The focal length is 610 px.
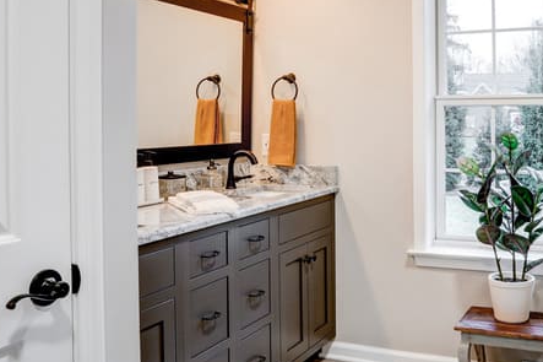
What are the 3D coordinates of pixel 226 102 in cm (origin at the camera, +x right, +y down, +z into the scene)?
(-24, -43, 338)

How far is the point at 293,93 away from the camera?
347 cm

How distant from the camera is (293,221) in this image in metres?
3.04

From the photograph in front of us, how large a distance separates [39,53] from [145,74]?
160cm

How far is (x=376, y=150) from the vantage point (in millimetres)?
3261

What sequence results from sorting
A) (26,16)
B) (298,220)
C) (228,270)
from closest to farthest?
(26,16)
(228,270)
(298,220)

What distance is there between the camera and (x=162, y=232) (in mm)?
2199

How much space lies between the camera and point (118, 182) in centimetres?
146

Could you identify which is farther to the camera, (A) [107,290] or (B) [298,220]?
(B) [298,220]

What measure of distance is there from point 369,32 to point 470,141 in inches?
31.7

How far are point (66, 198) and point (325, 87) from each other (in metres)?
2.19

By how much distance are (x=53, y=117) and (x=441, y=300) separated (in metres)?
2.38

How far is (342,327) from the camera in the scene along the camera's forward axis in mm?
3463

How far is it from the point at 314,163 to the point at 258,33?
0.82m

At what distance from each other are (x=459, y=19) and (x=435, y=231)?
45.9 inches

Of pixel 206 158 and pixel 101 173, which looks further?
pixel 206 158

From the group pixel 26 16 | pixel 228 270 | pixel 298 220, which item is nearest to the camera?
pixel 26 16

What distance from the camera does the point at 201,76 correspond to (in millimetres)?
3214

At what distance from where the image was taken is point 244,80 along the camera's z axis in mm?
3504

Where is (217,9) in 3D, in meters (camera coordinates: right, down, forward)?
(-0.28, -0.91, 3.26)

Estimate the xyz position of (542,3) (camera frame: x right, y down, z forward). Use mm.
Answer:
(1391, -913, 2905)

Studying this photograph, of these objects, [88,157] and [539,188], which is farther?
[539,188]

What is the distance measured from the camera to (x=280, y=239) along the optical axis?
2.94m
